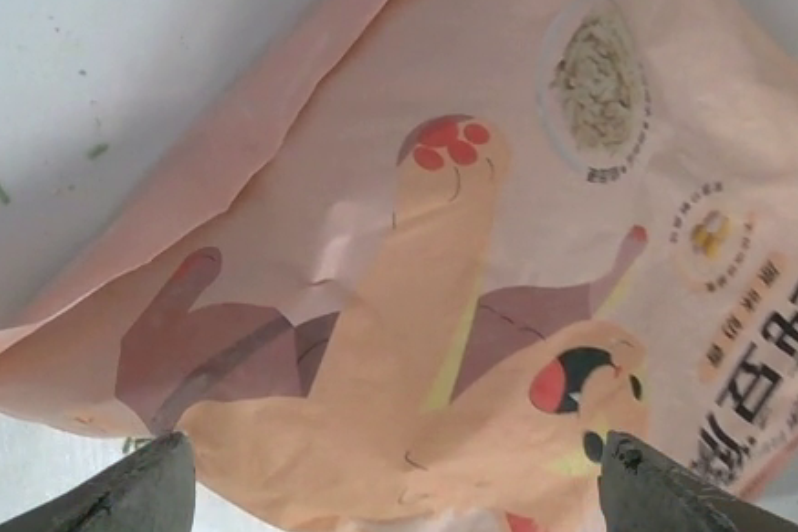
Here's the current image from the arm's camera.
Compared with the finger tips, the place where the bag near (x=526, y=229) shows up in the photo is higher.
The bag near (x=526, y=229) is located 10.6 centimetres from the end effector's fingertips.
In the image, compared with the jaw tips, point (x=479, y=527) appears lower.
